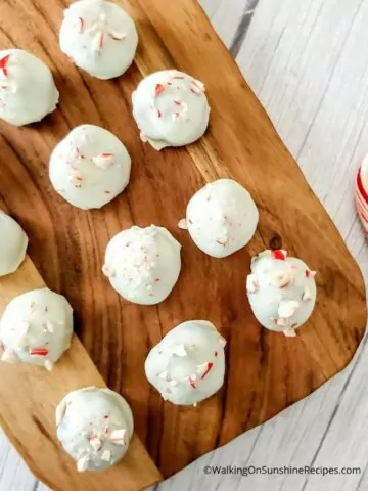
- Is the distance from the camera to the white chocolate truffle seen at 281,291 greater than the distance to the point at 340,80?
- No
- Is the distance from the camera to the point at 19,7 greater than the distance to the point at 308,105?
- No
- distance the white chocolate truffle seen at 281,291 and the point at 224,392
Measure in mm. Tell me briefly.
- Best guess: 48 mm.
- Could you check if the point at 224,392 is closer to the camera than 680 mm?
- Yes
